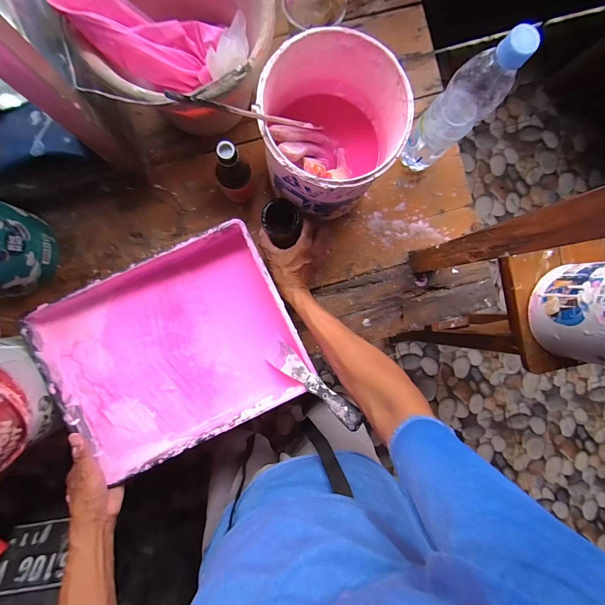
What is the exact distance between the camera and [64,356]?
0.459 m

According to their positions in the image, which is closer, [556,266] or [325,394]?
[325,394]

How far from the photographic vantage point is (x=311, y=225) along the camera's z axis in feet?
1.571

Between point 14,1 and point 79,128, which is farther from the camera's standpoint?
point 14,1

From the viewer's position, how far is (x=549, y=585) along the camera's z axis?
0.498 ft

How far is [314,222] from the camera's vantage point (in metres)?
0.484

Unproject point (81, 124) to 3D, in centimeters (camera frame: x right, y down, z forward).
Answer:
(-26.2, -21.1, 35.5)

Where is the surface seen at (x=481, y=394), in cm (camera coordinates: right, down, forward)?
(79.7, 41.1, 133.4)

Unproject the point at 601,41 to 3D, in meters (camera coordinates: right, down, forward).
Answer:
(1.128, -0.984, 1.131)

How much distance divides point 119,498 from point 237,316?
30.4cm

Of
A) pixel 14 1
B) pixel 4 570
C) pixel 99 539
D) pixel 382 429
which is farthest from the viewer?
pixel 4 570

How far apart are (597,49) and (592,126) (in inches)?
10.70

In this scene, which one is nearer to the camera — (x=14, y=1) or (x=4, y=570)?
(x=14, y=1)

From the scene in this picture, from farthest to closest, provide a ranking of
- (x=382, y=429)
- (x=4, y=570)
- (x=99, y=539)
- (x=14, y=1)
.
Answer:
(x=4, y=570)
(x=14, y=1)
(x=99, y=539)
(x=382, y=429)

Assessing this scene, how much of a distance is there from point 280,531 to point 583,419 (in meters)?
1.755

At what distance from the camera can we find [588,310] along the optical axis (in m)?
0.460

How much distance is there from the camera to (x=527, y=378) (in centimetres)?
133.7

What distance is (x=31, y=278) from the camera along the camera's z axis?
465mm

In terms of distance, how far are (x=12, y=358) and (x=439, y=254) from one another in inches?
24.12

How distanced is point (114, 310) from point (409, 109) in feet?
1.643

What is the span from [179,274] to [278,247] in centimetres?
16.8

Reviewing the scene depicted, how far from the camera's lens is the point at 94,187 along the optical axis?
1.671ft

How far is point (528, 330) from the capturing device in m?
0.568
